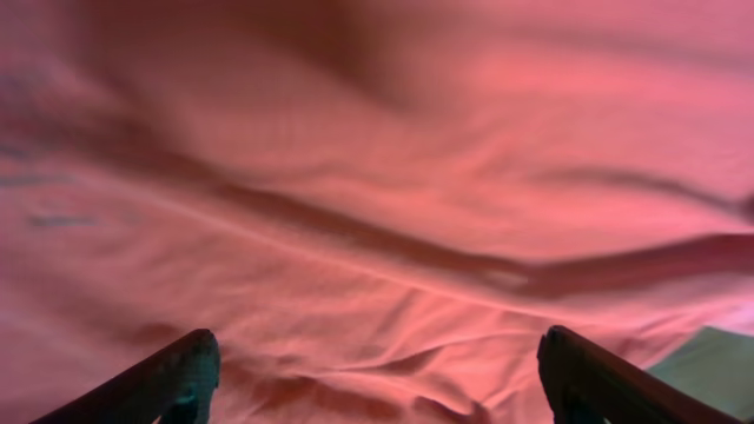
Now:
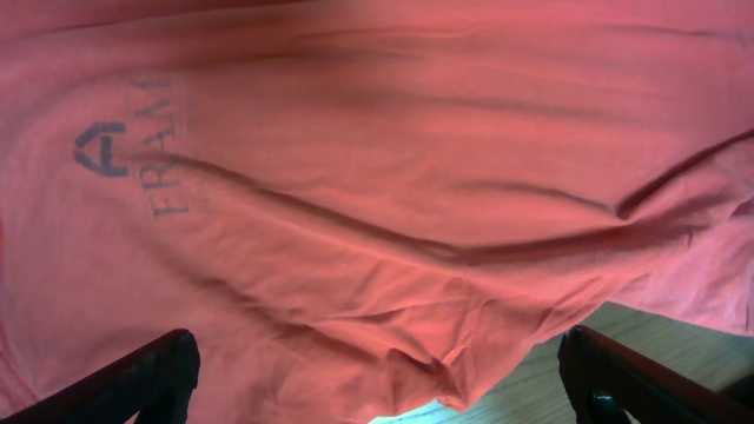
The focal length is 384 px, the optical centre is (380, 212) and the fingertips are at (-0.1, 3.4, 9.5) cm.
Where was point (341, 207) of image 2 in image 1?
[359, 211]
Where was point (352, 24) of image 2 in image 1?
out of view
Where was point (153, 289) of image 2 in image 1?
[47, 347]
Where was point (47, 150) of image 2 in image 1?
out of view
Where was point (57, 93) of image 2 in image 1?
out of view
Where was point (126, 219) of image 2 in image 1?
out of view
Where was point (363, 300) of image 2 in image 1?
[388, 343]
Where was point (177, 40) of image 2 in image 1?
out of view
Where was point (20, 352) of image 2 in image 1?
out of view
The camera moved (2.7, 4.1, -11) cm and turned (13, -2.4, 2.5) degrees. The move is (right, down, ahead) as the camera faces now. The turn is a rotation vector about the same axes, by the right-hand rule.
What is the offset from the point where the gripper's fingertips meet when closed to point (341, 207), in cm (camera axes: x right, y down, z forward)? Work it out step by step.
Match in image 1: (359, 211)
Lens distortion: small
With the camera's turn undone = (359, 211) rotated by (-13, 2.4, -2.5) degrees = (377, 300)
Disparity in y = 300 - 207 = 93 px
Pixels from centre = 300 - 212 = 88 px
Depth = (focal length · move down - pixels from centre · move ahead) / disparity = (384 · 4.1 - 88 · (-11)) / 93 = (1574.4 - (-968)) / 93 = 2542.4 / 93 = 27.3 cm
Right of the camera = (x - centre x) · depth / focal length = (341 - 380) · 27.3 / 384 = -2.8 cm
Down from the camera = (y - centre y) · depth / focal length = (207 - 212) · 27.3 / 384 = -0.4 cm
From the fingertips = (right, down, depth) - fingertips = (-2.8, -0.4, 27.3) - (-0.1, 3.4, 9.5) = (-2.7, -3.8, 17.8) cm
Would the fingertips close on that exact spot? no
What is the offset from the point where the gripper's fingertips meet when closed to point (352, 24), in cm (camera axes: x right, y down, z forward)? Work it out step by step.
Match in image 1: out of view, so can't triangulate
Depth ≈ 26.9 cm
Right of the camera = (x - centre x) · depth / focal length = (352 - 380) · 26.9 / 384 = -2.0 cm
Down from the camera = (y - centre y) · depth / focal length = (24 - 212) · 26.9 / 384 = -13.2 cm
From the fingertips = (right, down, depth) - fingertips = (-2.0, -13.2, 26.9) - (-0.1, 3.4, 9.5) = (-1.9, -16.6, 17.4) cm
Would the fingertips close on that exact spot? no
